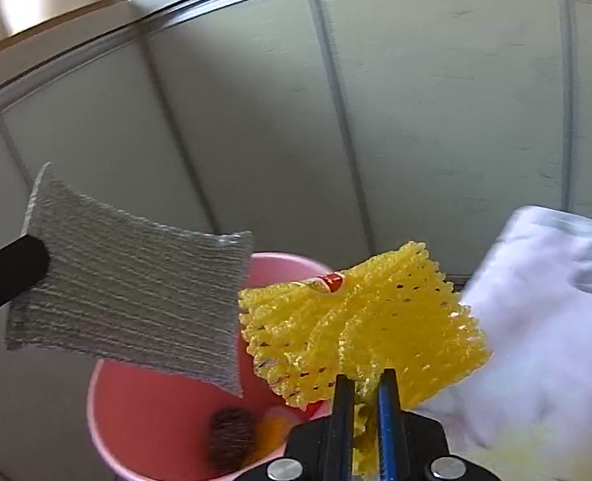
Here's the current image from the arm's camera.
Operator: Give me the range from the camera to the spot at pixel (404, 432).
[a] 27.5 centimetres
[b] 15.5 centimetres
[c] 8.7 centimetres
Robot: c
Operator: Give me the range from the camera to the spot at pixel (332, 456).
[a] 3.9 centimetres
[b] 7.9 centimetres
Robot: b
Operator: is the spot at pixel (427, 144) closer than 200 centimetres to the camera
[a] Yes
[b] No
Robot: a
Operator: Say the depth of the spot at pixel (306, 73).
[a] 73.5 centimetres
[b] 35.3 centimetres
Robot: a
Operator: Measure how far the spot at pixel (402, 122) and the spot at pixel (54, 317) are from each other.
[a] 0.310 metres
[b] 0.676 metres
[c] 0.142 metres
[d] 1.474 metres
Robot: b
